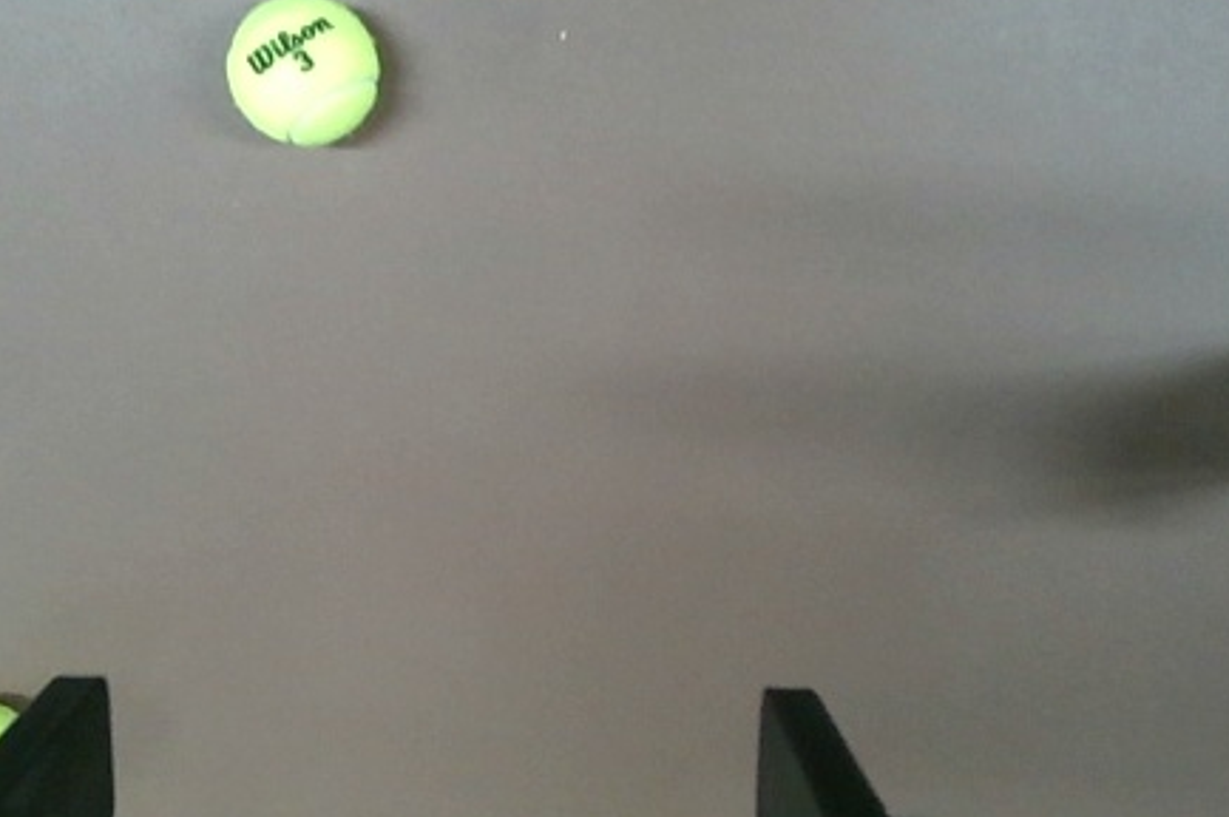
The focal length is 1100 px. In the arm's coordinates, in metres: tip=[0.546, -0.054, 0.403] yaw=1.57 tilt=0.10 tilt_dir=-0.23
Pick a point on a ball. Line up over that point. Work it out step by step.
Ball: at (305, 66)
Going straight down, the gripper lands at: (504, 303)
Offset right in the picture ≈ -0.084 m
Offset up in the picture ≈ 0.117 m
Picture right, in the arm's axes = (cos(yaw), sin(yaw)) = (cos(1.57), sin(1.57)) = (0.001, 1.000)
Picture up, in the arm's axes = (-sin(yaw), cos(yaw)) = (-1.000, 0.001)
Move = offset right × picture right + offset up × picture up = -0.084 × (0.001, 1.000) + 0.117 × (-1.000, 0.001) = (-0.117, -0.084) m
New position = tip + move = (0.546, -0.054) + (-0.117, -0.084) = (0.429, -0.138) m
Length of the move = √((-0.117)² + (-0.084)²) = 0.144 m
Already lined up (within 0.02 m)? 0.144 ≥ 0.02, so no
